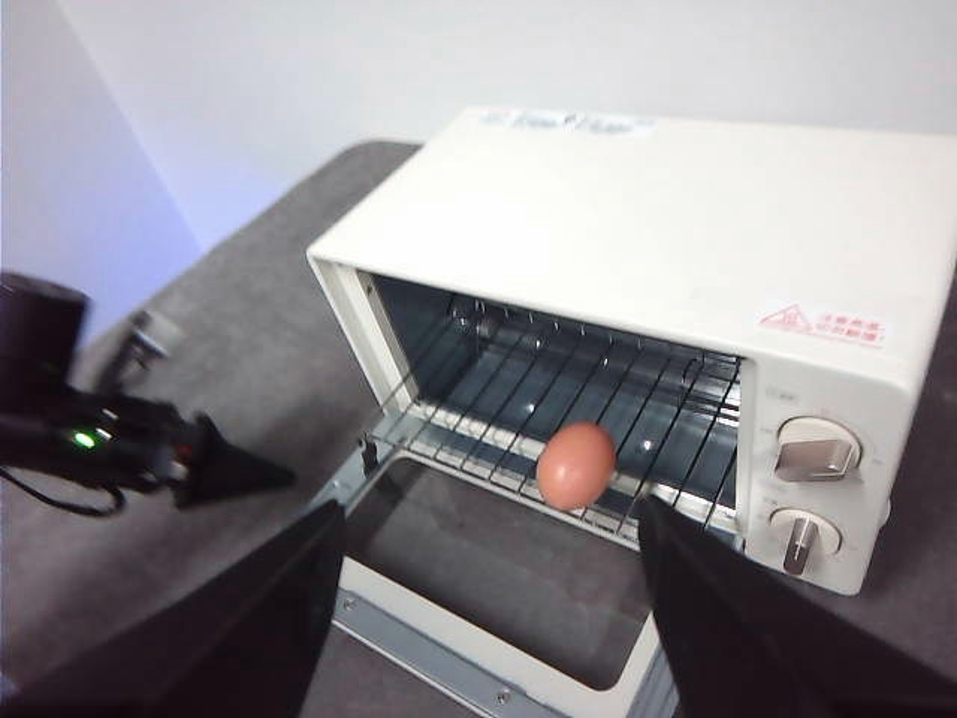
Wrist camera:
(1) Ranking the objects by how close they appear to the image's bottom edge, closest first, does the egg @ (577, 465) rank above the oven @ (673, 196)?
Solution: yes
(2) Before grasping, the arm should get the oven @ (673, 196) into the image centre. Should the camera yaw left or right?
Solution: right
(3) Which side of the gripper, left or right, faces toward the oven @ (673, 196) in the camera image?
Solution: right
